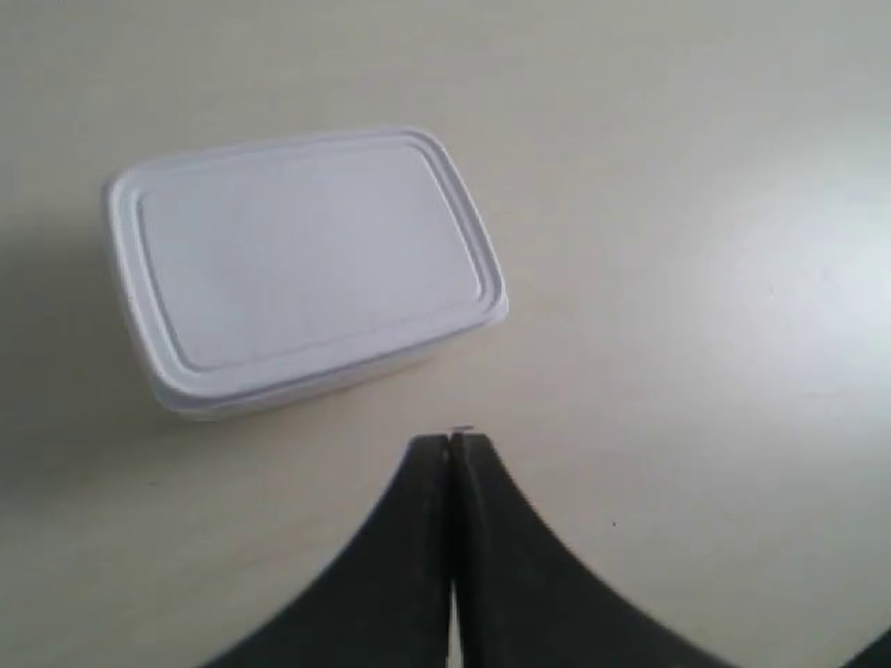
claw tip to the container at [300, 266] distance (centimetres): 23.9
